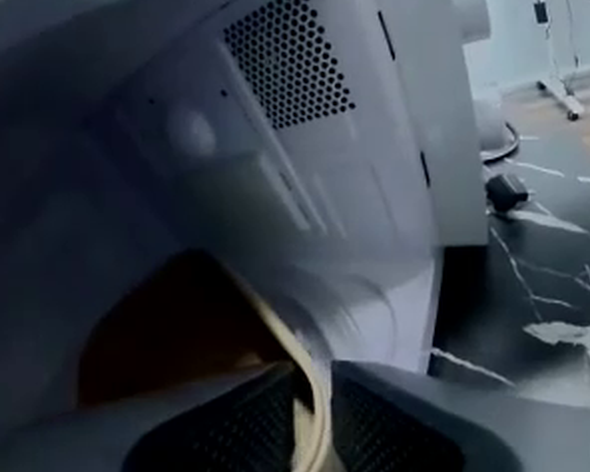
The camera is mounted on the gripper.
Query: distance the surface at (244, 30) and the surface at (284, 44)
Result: 2.1 centimetres
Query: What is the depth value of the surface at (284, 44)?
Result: 12.4 centimetres
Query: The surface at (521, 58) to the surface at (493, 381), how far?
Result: 219.6 centimetres
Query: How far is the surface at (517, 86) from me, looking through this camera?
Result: 154.5 centimetres
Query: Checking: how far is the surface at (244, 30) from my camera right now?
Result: 12.5 centimetres
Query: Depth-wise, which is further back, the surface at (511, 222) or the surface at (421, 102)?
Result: the surface at (511, 222)
